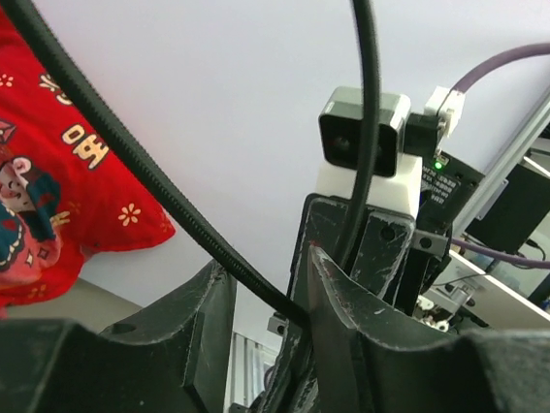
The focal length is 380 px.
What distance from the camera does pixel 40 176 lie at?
609mm

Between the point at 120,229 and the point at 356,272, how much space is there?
2.060 ft

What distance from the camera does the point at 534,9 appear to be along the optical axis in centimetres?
70.4

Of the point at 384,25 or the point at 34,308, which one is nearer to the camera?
the point at 34,308

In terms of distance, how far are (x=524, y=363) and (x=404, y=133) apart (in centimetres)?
17.3

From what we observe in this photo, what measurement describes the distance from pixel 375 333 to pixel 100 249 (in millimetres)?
773

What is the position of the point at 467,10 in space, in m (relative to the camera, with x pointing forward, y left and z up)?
(0.695, -0.352, 0.360)

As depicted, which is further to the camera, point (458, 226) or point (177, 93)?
point (458, 226)

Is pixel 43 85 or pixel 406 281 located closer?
pixel 406 281

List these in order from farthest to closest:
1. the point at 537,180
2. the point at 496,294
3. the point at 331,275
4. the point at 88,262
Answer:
the point at 496,294, the point at 537,180, the point at 88,262, the point at 331,275

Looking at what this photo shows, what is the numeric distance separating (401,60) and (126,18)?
513 mm

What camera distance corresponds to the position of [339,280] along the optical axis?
10.6 cm

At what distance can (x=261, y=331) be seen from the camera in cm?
90.8

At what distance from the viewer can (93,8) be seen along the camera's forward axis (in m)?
0.667

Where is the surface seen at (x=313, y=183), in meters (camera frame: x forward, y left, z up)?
(0.793, -0.081, 0.047)

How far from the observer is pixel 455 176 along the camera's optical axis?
255 millimetres

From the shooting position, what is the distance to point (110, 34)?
0.683m

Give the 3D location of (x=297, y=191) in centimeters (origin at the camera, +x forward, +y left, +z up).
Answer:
(79.8, -4.7, 3.1)

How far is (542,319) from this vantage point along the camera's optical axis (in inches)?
35.40

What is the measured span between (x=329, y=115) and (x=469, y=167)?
0.121 m

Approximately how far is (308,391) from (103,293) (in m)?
0.718

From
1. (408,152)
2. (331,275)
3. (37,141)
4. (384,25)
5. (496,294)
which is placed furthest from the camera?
(496,294)

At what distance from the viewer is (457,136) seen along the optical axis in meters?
0.774
